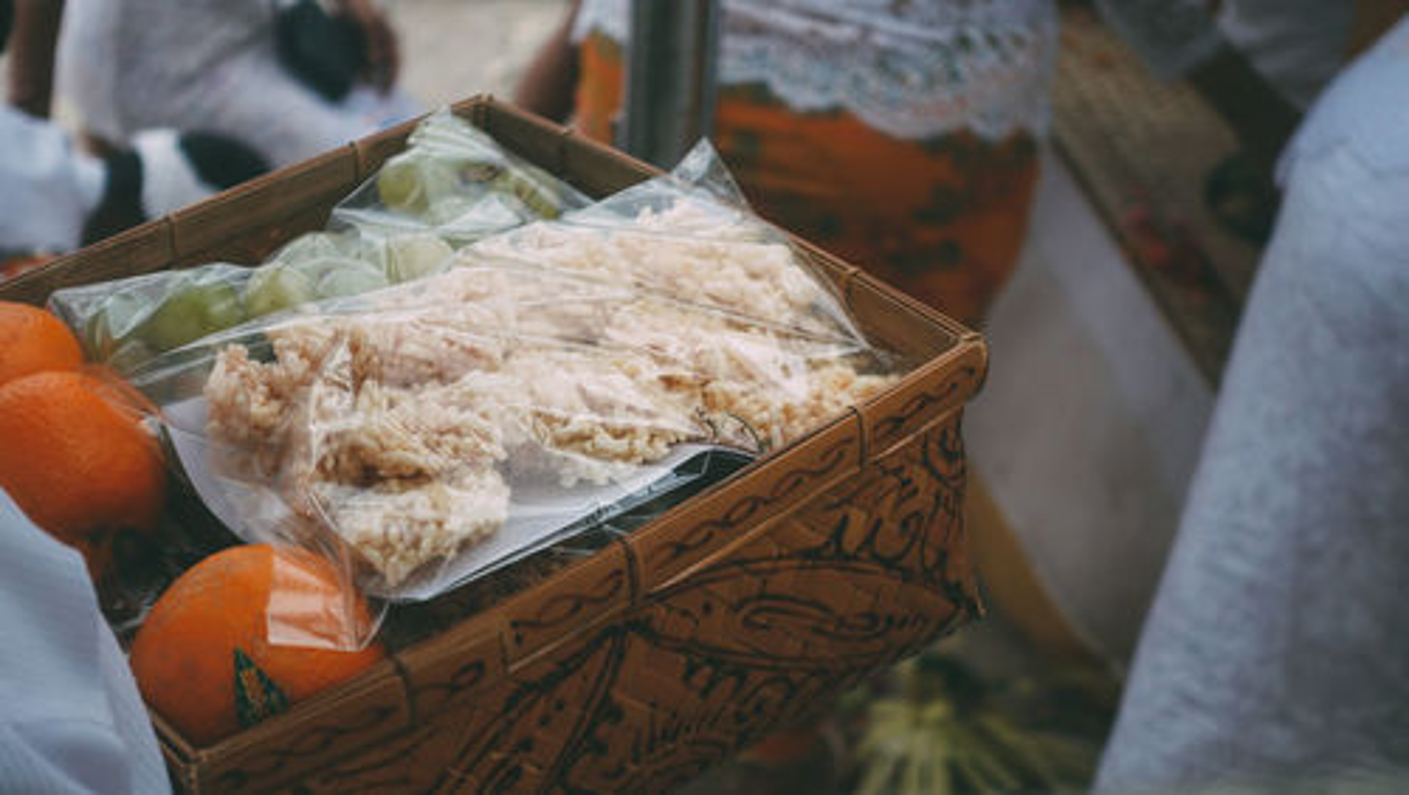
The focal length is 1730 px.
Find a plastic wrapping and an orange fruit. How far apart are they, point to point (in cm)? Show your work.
Plastic wrapping: pixel (508, 387), depth ≈ 57.0 cm
Orange fruit: pixel (235, 646), depth ≈ 51.2 cm
Offset in the image plane ≈ 10.7 cm
Depth offset = 57.0 − 51.2 = 5.8 cm
Straight-line distance = √(offset in the image plane² + depth offset²) = √(10.7² + 5.8²) = 12.2 cm
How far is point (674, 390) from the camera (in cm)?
59.6
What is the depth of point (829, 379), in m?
0.61
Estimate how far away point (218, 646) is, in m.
0.51
